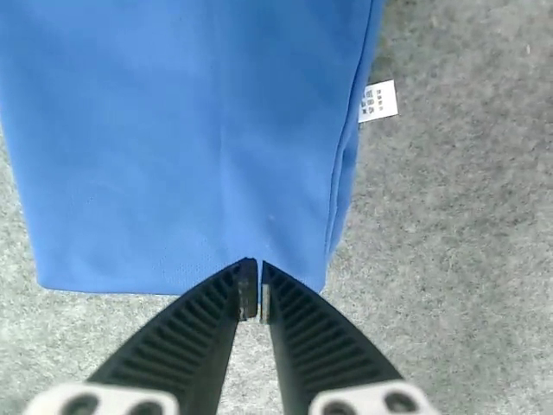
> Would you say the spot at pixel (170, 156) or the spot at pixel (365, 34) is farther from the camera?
the spot at pixel (170, 156)
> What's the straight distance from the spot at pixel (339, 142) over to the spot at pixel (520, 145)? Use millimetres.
about 88 mm
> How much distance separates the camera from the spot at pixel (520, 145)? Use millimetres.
about 177 mm
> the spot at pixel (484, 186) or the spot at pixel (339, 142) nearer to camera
the spot at pixel (339, 142)
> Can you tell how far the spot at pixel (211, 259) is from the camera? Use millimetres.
about 182 mm
